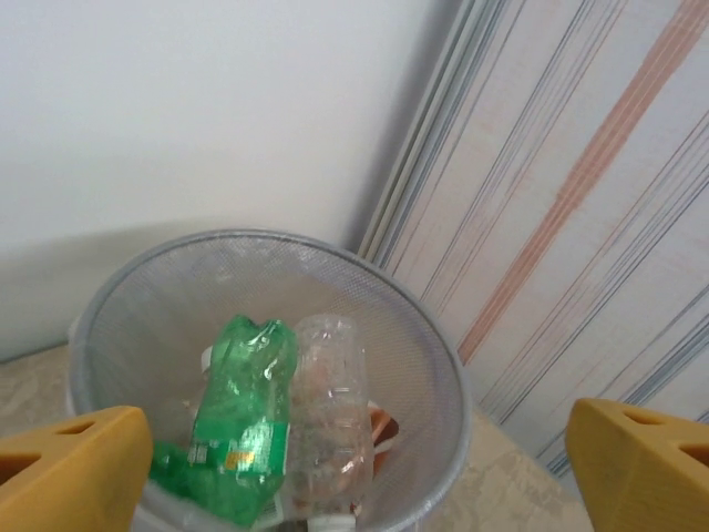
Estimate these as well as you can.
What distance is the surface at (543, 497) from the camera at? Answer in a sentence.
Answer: The distance between the lens and the surface at (543, 497) is 0.600 metres.
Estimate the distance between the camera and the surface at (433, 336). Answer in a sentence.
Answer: The surface at (433, 336) appears at a camera distance of 0.359 metres.
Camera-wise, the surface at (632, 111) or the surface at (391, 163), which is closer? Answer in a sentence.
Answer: Of the surface at (632, 111) and the surface at (391, 163), the one in front from the camera's view is the surface at (632, 111).
